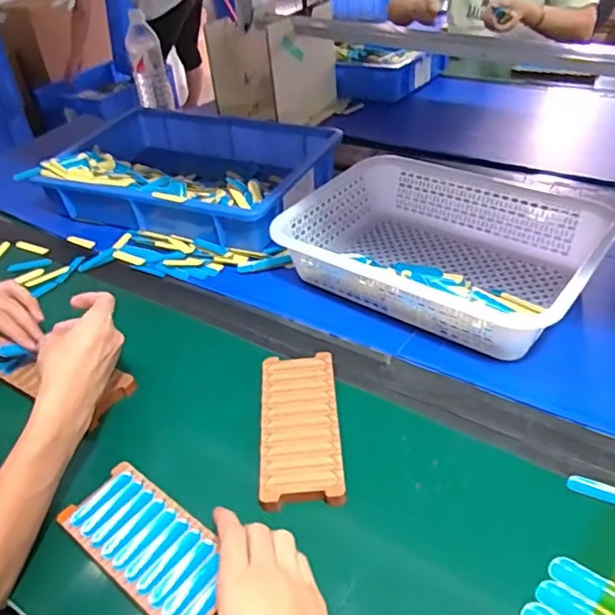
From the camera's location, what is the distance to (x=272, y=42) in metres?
1.03

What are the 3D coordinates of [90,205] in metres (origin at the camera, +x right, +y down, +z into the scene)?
(-0.344, -0.163, 0.925)

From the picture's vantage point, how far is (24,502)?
46.0cm

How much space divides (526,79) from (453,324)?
92.4cm

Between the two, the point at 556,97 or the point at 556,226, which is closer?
the point at 556,226

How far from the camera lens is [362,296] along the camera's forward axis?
687 mm

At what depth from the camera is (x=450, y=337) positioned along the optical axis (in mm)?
643

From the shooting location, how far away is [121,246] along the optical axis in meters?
0.86

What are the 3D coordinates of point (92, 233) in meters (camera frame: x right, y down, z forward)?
(-0.342, -0.118, 0.926)

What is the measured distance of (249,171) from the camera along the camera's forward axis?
1003mm

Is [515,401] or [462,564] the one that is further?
[515,401]

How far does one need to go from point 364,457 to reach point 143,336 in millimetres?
280

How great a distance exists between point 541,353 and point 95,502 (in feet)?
1.53

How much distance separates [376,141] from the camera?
1171mm

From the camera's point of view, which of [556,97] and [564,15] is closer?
[556,97]

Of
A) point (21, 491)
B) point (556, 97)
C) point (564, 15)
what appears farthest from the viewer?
point (564, 15)

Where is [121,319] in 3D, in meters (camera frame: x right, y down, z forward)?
(-0.207, 0.013, 0.648)

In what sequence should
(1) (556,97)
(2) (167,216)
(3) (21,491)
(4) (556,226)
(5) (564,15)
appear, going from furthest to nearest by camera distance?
(5) (564,15) > (1) (556,97) > (2) (167,216) > (4) (556,226) > (3) (21,491)

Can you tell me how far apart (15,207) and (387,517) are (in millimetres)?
827

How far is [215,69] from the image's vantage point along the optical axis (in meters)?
1.11

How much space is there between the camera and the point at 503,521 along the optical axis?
481 millimetres

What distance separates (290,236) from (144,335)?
0.22 metres

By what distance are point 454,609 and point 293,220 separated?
47.8 cm
